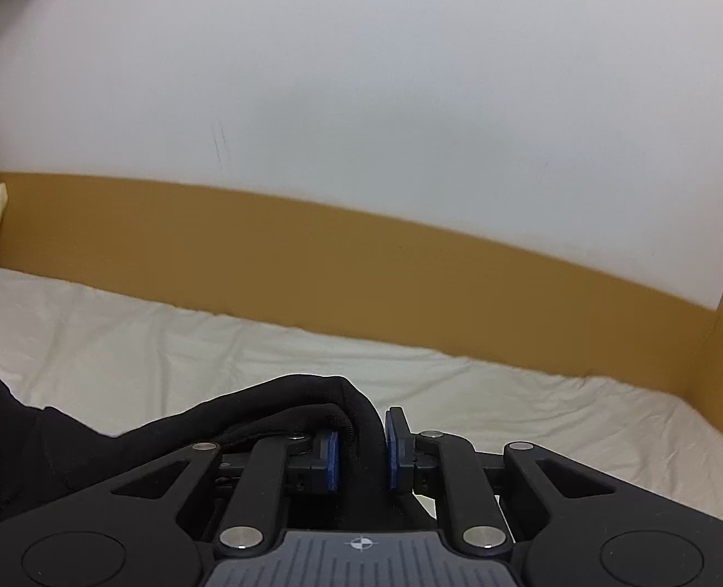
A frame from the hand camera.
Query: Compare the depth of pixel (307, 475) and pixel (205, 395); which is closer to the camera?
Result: It's pixel (307, 475).
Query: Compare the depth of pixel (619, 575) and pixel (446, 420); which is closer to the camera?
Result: It's pixel (619, 575).
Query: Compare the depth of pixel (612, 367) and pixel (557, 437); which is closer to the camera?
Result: It's pixel (557, 437).
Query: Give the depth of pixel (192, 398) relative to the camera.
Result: It's about 23.4 cm away.
